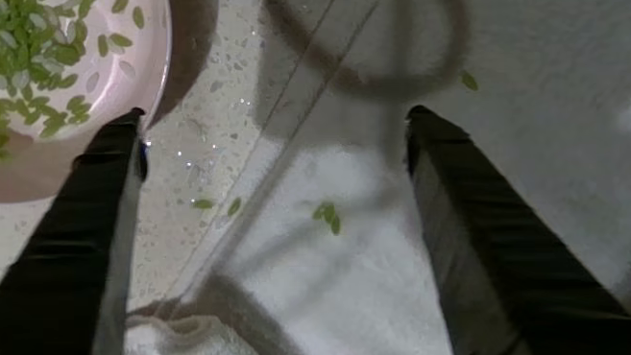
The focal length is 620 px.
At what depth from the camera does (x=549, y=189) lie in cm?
26.1

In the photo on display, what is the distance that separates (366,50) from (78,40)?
0.11 m

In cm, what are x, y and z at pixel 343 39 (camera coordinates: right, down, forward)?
(0.9, -5.1, 23.4)

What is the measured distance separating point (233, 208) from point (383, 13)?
9.5cm

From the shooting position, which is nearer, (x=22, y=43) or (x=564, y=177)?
(x=22, y=43)

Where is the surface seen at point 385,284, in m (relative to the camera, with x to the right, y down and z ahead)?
(0.027, 0.045, 0.267)

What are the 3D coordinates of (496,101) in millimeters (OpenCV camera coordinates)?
(67, -29, 246)

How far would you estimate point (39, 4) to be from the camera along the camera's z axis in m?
0.21

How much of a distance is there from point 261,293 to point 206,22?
0.11m

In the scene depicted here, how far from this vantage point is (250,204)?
0.819 ft

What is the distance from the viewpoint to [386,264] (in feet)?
0.86

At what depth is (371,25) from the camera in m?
0.23

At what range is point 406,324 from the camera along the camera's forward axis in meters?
0.27

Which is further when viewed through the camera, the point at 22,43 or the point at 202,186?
the point at 202,186

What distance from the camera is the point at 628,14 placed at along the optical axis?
239 mm

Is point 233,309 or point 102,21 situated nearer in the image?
point 102,21

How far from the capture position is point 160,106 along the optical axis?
0.24m

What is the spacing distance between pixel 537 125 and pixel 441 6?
60 millimetres

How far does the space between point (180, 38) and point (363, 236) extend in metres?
0.11

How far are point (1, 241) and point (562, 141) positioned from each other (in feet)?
0.75

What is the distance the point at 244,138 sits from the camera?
9.55 inches
